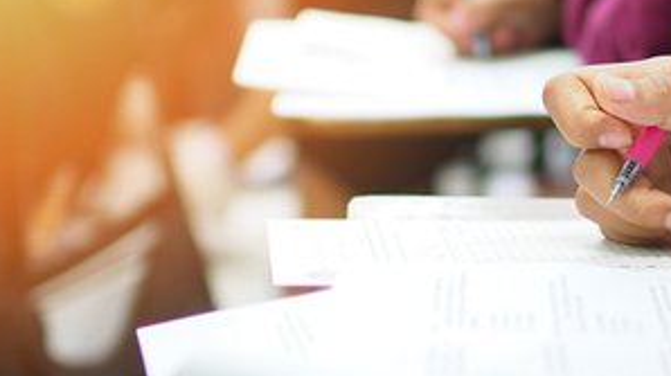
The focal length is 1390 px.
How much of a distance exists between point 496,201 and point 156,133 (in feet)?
4.79

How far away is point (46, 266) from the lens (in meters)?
2.06

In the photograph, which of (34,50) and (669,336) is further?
(34,50)

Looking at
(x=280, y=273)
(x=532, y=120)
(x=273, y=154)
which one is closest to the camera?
(x=280, y=273)

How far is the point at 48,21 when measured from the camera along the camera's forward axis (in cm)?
187

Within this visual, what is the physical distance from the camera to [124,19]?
87.7 inches

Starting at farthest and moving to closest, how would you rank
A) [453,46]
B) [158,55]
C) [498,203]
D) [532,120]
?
[158,55] → [453,46] → [532,120] → [498,203]

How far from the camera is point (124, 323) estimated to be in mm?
2098

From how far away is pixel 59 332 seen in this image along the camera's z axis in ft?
7.22

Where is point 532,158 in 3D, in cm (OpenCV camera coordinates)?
(51, -8, 355)

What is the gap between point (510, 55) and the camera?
4.40 feet

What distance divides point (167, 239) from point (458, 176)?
1843 mm

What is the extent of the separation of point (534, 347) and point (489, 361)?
24 mm

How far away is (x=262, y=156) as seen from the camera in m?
4.08

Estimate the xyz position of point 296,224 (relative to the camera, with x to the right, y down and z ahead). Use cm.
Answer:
(-2, 2, 70)

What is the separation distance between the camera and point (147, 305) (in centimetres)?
207

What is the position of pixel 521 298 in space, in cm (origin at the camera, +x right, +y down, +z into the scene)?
(8, 5, 57)

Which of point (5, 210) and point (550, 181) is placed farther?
point (550, 181)

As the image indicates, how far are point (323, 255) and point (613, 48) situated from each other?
537 millimetres

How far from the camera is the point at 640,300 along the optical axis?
57 centimetres

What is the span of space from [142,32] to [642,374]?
83.1 inches

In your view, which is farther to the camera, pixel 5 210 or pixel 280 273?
pixel 5 210

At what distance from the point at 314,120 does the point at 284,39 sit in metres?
0.27
